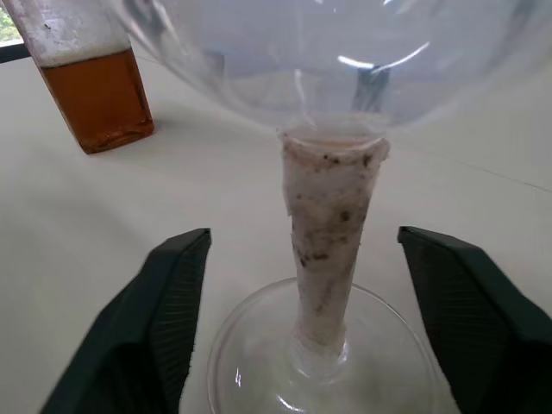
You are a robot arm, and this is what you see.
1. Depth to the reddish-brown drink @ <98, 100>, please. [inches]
Approximately 8.6 in.
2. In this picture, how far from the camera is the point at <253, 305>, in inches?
It's roughly 5.1 in from the lens.
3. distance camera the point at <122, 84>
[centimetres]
22.1 cm.
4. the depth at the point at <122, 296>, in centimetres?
About 6.5 cm.
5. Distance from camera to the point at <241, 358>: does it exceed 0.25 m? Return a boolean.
False
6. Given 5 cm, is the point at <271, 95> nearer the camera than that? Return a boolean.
False
